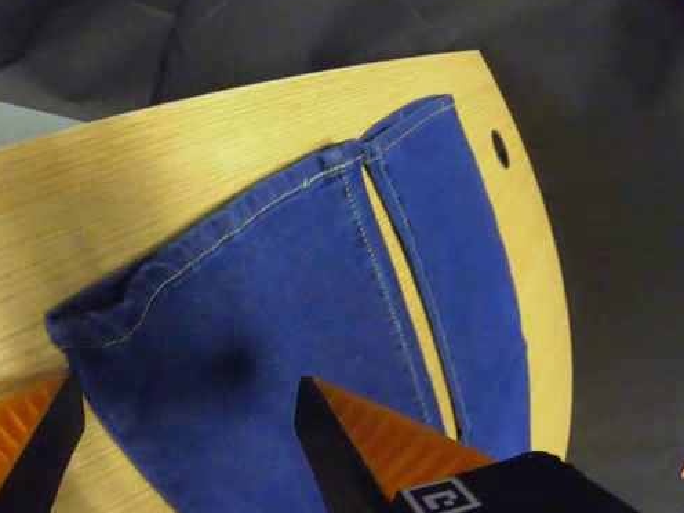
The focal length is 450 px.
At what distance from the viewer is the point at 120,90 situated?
0.77 meters

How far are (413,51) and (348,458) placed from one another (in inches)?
28.43

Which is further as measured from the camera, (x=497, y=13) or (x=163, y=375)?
(x=497, y=13)

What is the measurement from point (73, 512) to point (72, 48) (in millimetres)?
836

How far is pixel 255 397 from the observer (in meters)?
0.19

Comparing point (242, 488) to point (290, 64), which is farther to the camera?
point (290, 64)

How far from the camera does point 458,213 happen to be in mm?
382

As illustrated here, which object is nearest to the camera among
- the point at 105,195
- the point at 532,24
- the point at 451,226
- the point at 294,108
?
the point at 105,195

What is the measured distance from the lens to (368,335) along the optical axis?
0.26 metres

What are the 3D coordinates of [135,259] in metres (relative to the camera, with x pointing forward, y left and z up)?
(0.155, 0.078, -0.003)

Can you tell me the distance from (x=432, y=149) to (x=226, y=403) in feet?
0.93

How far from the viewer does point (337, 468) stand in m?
0.11

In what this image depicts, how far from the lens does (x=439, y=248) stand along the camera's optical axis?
343mm

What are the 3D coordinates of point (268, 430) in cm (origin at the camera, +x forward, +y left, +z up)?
(19.3, 2.8, -9.4)

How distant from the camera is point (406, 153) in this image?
326 millimetres

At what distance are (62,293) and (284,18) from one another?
67.5 cm

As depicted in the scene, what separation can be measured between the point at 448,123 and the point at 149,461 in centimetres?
39.1

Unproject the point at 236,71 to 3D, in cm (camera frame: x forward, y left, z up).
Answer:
(71.7, 17.5, 38.1)

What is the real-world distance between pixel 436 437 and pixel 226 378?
10.0 cm

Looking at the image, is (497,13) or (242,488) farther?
(497,13)

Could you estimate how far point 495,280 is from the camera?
43.4 cm

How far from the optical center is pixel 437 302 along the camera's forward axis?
333 millimetres

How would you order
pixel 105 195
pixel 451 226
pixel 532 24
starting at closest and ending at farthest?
pixel 105 195 → pixel 451 226 → pixel 532 24
